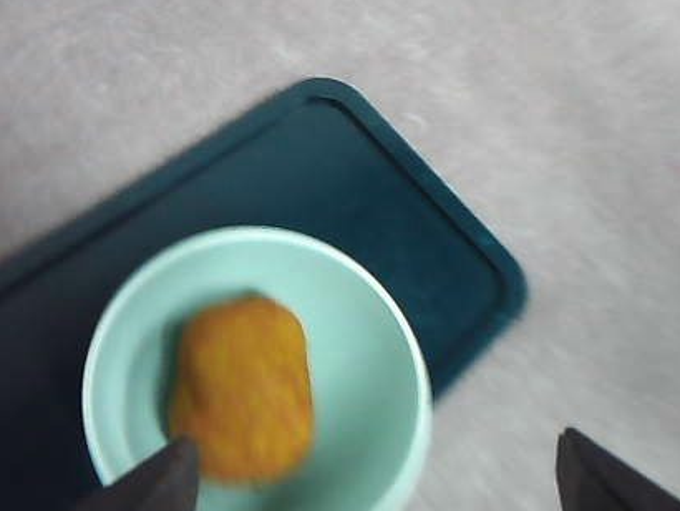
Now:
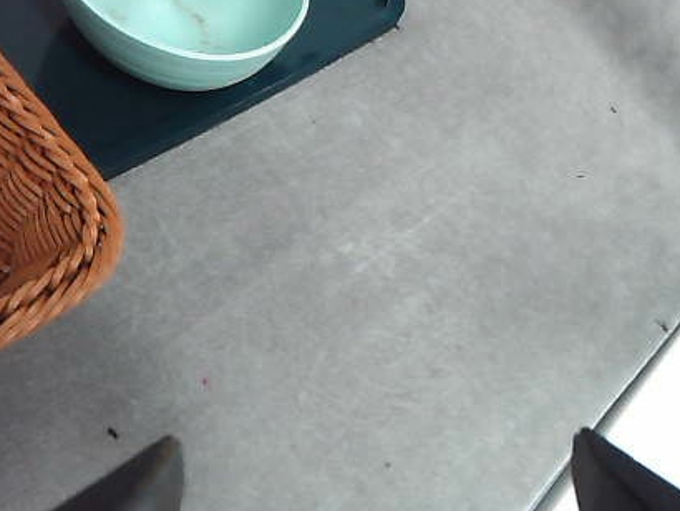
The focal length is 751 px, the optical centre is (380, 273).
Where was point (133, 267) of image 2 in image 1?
out of view
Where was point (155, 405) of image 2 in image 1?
out of view
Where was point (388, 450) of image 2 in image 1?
out of view
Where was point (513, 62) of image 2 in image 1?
[665, 333]
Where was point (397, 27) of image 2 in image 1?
[518, 320]
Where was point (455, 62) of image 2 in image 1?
[594, 353]
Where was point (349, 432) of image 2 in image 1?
out of view
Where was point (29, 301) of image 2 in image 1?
out of view
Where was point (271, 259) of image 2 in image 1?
out of view
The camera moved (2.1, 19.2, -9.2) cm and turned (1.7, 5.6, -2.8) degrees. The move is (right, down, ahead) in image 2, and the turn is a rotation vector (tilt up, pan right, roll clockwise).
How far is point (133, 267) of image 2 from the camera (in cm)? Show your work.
In image 1: out of view, so can't triangulate
Depth ≈ 34.2 cm
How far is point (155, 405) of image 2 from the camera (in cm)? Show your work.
In image 1: out of view, so can't triangulate
Depth ≈ 32.1 cm
